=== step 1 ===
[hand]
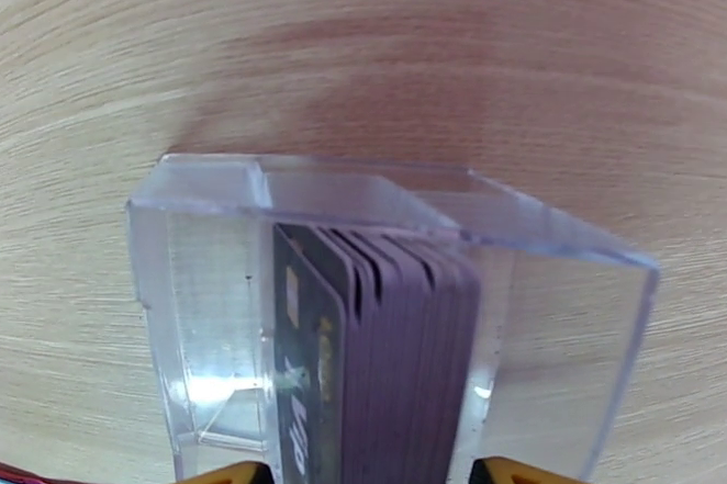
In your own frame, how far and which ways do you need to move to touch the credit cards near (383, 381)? Move 1 mm right, 32 mm up and 1 mm back.
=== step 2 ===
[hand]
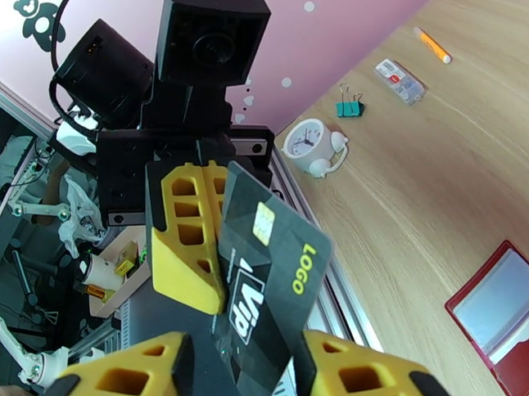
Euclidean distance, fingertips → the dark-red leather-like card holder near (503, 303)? Distance is 320 mm.
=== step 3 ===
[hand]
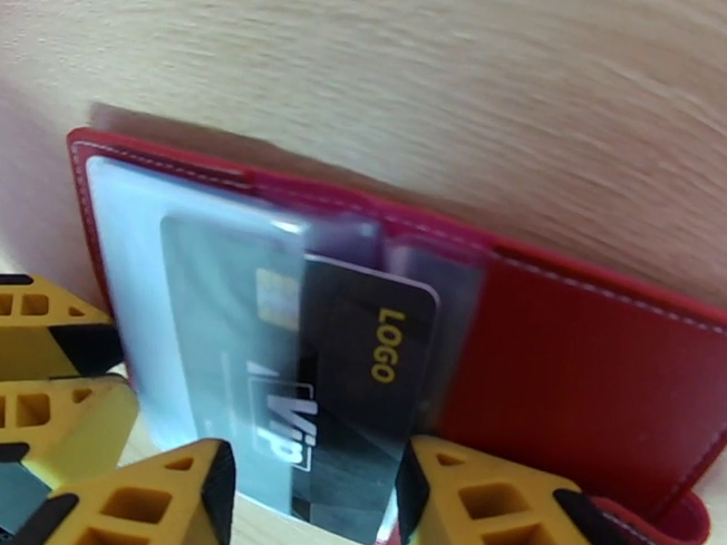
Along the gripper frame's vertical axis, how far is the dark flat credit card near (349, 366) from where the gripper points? It's 24 mm up.
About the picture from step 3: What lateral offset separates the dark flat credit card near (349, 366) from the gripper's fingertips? 5 mm right.
